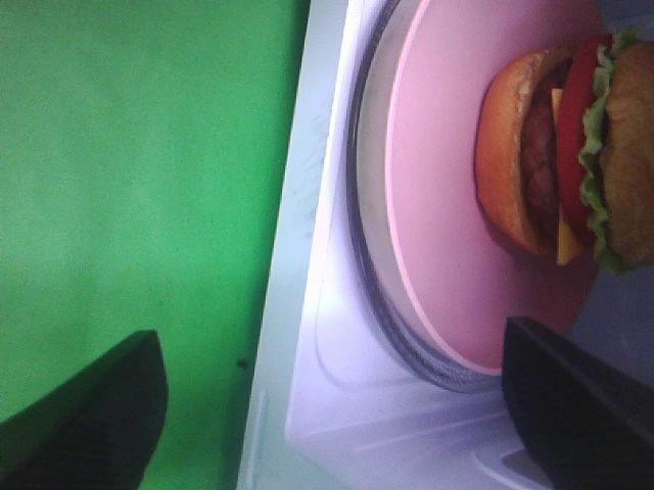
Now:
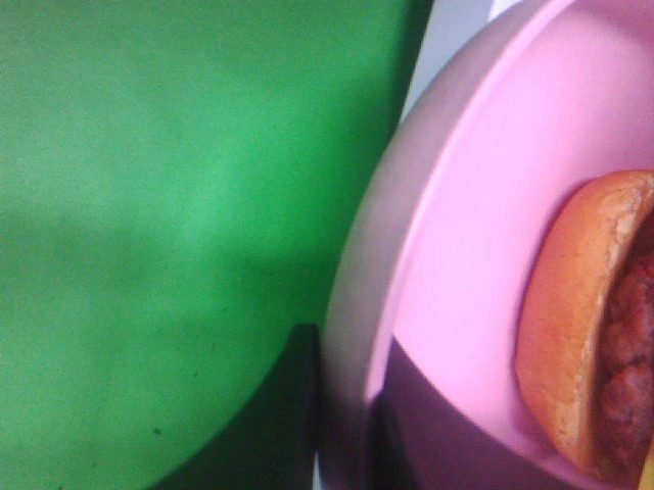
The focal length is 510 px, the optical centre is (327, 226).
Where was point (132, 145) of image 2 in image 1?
[85, 118]
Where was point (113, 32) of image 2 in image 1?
[60, 31]
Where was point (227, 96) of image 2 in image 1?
[157, 75]
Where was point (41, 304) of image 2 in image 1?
[28, 249]
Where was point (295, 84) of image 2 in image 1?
[212, 63]
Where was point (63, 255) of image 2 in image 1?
[41, 209]
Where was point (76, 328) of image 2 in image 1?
[58, 267]
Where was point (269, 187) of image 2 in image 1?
[202, 147]
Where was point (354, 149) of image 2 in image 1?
[269, 113]
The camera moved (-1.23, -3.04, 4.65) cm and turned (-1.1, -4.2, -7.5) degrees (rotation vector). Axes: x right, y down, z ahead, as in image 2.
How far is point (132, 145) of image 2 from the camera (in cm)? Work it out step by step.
Match in image 1: (85, 118)
Lens distortion: small
Corrected for the turn = (85, 118) rotated by (1.1, 4.2, 7.5) degrees = (144, 84)
Parallax in y = 84 − 145 = -61 px
Pixels from centre = 84 − 226 = -142 px
Depth = (focal length × move down − pixels from centre × move ahead) ÷ parallax = (510 × (-3.04) − (-142) × 4.65) ÷ (-61) = (-1550.4 − (-660.3)) ÷ (-61) = -890.1 ÷ (-61) = 14.6 cm
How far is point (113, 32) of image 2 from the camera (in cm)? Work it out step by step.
Match in image 1: (60, 31)
Lens distortion: small
Corrected for the turn = (60, 31) rotated by (1.1, 4.2, 7.5) degrees = (131, -4)
Parallax in y = -4 − 32 = -36 px
Pixels from centre = -4 − 226 = -230 px
Depth = (focal length × move down − pixels from centre × move ahead) ÷ parallax = (510 × (-3.04) − (-230) × 4.65) ÷ (-36) = (-1550.4 − (-1069.5)) ÷ (-36) = -480.9 ÷ (-36) = 13.4 cm
